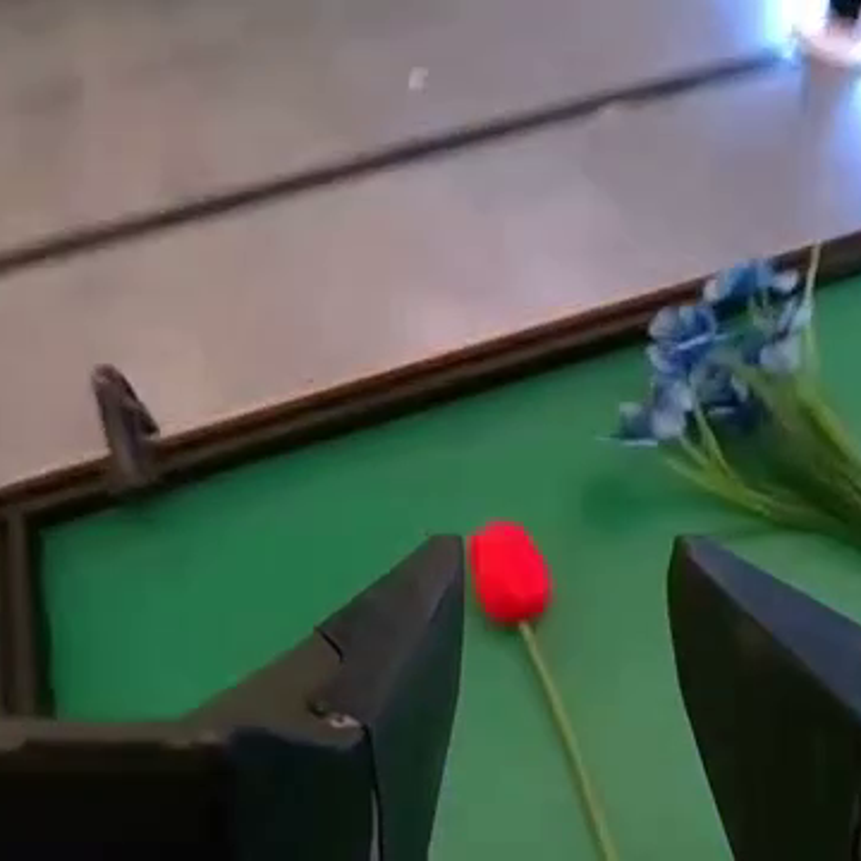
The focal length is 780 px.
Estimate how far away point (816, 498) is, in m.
0.386
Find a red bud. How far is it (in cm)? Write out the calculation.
Location: (510, 577)
Edges: (502, 523), (518, 622)
Size in the image = sqrt((518 - 502)^2 + (622 - 523)^2) = 100 px
Real size: about 4.7 cm
Distance = focal length * real size / size in the image = 780 * 4.7 / 100 = 36.7 cm
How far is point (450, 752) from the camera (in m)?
0.337
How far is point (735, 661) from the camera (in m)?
0.078
